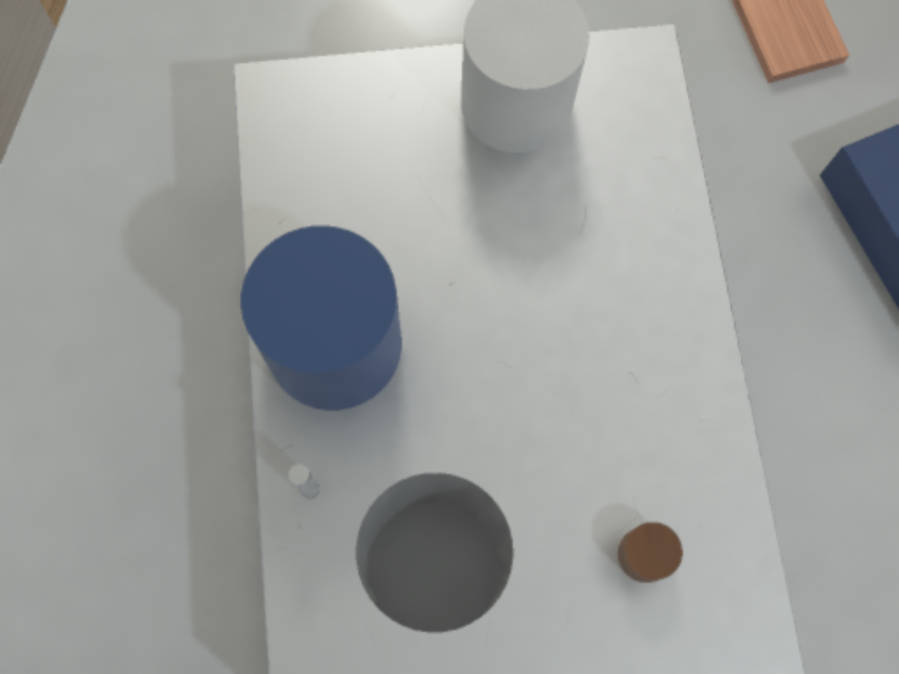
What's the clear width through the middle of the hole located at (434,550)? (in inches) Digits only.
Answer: 2
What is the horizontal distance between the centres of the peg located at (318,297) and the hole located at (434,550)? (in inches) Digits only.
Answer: 3
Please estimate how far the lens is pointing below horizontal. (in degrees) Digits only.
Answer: 73
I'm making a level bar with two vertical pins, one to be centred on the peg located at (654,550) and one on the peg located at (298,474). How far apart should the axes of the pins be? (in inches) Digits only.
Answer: 4
